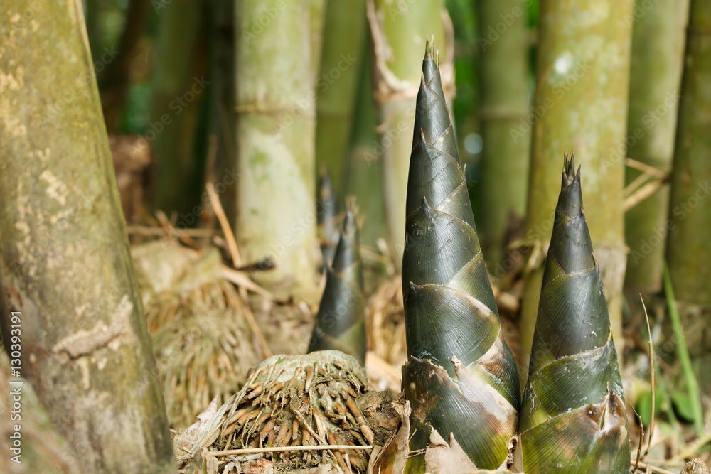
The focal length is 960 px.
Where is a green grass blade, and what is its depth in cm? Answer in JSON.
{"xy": [683, 355], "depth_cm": 115.3}
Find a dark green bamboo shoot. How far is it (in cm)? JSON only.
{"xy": [343, 298], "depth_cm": 96.1}
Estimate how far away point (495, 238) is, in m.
1.483
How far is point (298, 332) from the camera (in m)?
1.133
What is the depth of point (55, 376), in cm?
68.5
